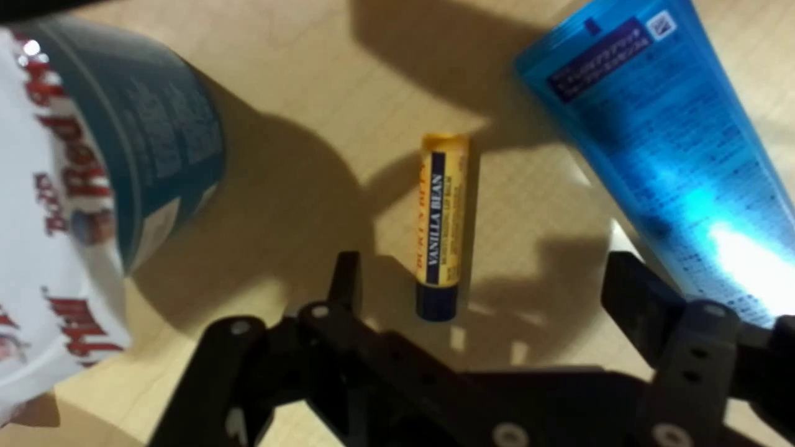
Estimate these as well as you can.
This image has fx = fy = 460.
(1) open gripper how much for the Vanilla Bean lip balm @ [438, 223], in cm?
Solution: 1.5 centimetres
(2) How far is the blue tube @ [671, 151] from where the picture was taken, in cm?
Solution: 14.1 centimetres
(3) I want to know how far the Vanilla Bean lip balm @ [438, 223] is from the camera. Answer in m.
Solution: 0.153 metres
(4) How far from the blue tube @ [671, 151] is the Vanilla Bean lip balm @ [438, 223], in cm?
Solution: 7.5 centimetres
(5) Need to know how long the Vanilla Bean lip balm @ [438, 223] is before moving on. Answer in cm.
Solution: 6.7 centimetres
